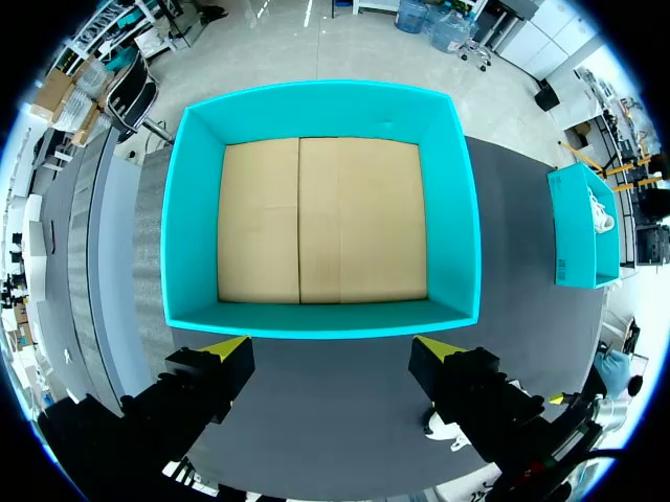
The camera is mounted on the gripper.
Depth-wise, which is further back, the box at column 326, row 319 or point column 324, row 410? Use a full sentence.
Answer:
Depth comparison of the box at column 326, row 319 and point column 324, row 410: the farther is point column 324, row 410.
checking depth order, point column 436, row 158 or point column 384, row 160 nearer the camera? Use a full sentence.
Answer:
In this photo, of point column 436, row 158 and point column 384, row 160, the one closer to the camera is point column 436, row 158.
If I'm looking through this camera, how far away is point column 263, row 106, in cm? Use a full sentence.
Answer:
Along the camera's viewing axis, point column 263, row 106 is 24.5 centimeters out.
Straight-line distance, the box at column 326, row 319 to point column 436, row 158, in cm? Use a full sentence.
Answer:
The distance of the box at column 326, row 319 from point column 436, row 158 is about 28.0 centimeters.
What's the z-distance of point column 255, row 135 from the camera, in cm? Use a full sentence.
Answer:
The estimated depth of point column 255, row 135 from the camera is 32.3 centimeters.
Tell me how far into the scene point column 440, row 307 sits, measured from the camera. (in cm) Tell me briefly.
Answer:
Point column 440, row 307 sits 27.4 centimeters from the camera.
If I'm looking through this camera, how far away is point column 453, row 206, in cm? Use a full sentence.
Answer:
The camera sees point column 453, row 206 at a depth of 25.5 centimeters.
